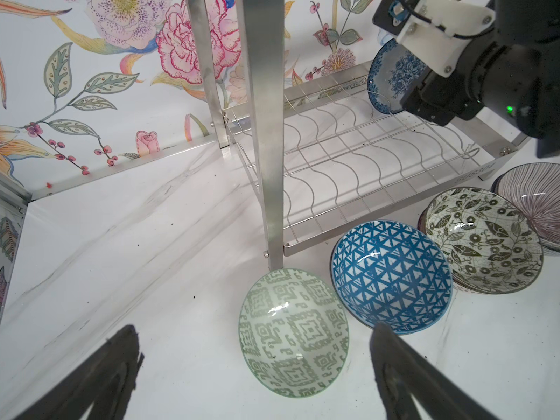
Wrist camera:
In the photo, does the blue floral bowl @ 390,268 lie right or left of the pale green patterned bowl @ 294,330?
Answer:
Right.
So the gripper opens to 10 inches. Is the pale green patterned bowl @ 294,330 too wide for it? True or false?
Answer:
False.
